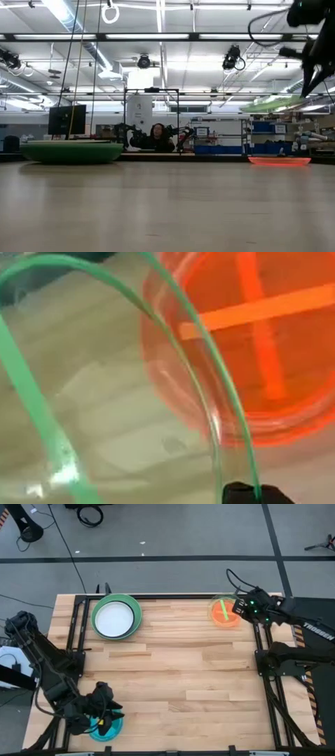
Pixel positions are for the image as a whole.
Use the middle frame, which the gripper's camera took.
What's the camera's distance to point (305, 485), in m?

0.272 meters

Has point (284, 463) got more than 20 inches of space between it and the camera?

no

